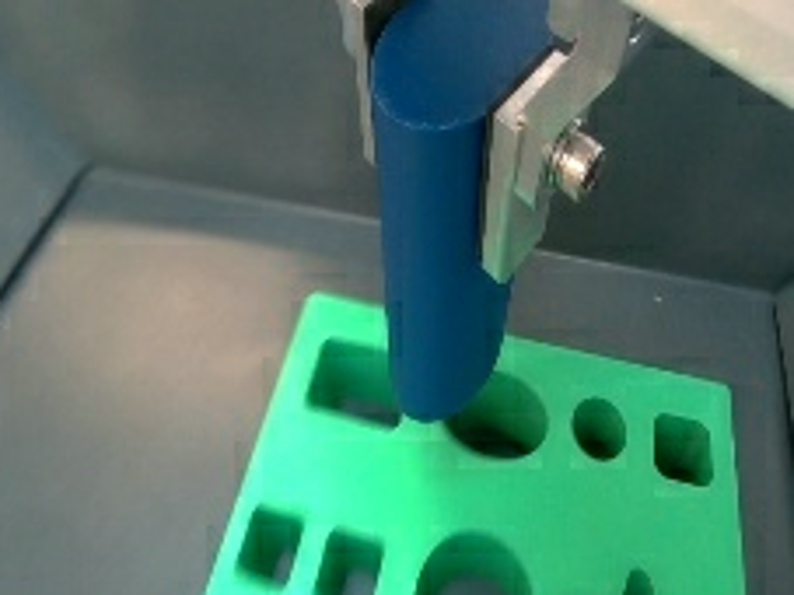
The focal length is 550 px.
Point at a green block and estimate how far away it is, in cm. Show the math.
Position in the image: (585, 505)
Opposite edges: (232, 523), (736, 523)
Apparent span = 736 - 232 = 504 px
True span ≈ 23.2 cm
Depth = focal length · true span / apparent span = 550 · 23.2 / 504 = 25.3 cm
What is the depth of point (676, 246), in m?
0.362
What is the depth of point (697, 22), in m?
0.072
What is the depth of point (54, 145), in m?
0.444
